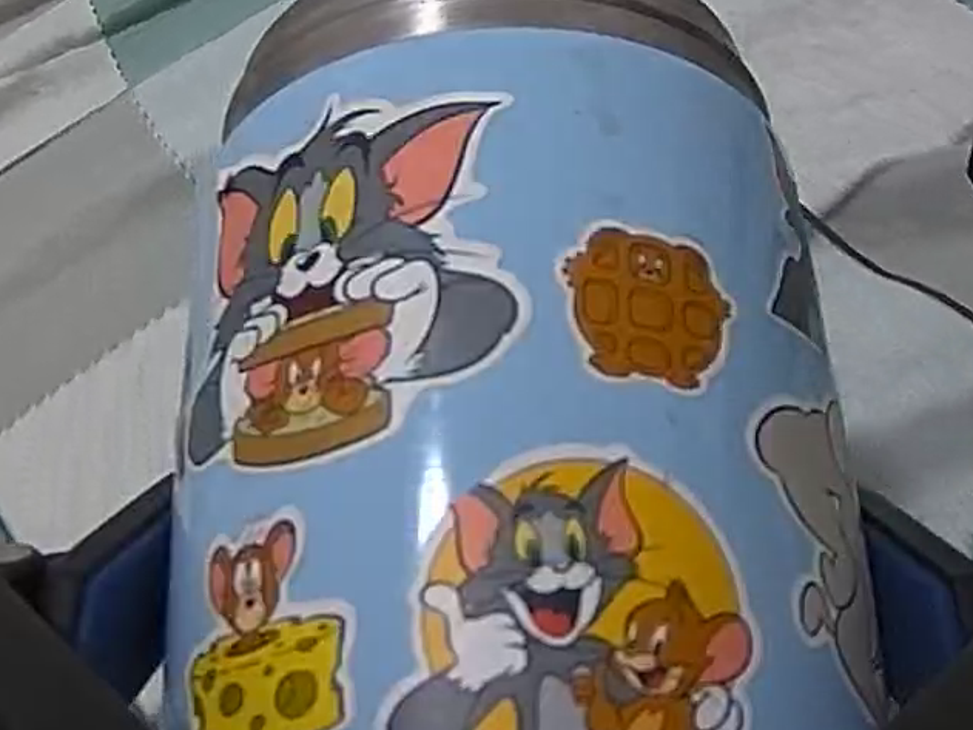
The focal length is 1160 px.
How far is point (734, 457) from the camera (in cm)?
10.3
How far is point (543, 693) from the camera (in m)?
0.087
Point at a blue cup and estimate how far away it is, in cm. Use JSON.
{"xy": [514, 419], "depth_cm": 10.0}
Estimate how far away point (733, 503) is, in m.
0.100
